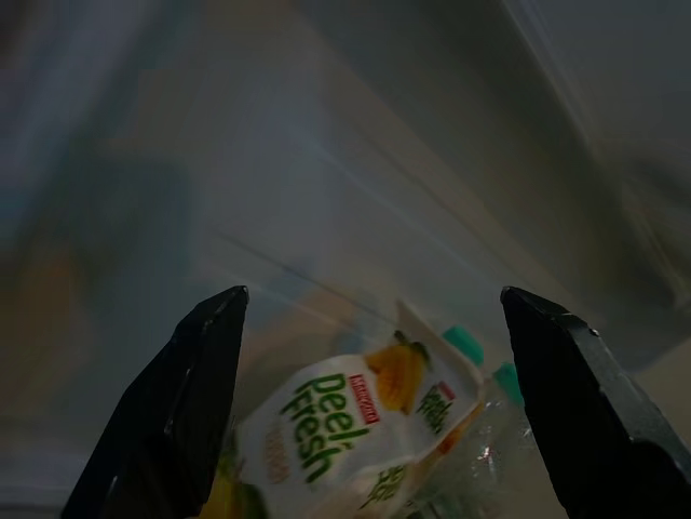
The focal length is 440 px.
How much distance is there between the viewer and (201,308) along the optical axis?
95mm

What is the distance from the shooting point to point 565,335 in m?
0.08

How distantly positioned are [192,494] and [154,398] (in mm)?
18

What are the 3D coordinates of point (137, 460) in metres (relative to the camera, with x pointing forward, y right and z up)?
(0.064, -0.031, -0.029)

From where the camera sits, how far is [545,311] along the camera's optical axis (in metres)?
0.09

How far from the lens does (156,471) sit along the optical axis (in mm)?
66

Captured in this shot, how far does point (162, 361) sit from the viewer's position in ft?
0.25

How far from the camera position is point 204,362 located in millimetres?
79

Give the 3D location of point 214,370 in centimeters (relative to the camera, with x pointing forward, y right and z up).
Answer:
(8.4, -2.6, -2.1)

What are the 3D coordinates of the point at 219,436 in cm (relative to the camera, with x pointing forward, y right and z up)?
(8.6, -2.6, -3.5)

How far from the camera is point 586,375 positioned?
7.2cm

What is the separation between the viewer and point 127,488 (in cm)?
6.2

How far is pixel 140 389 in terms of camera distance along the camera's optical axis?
0.07m
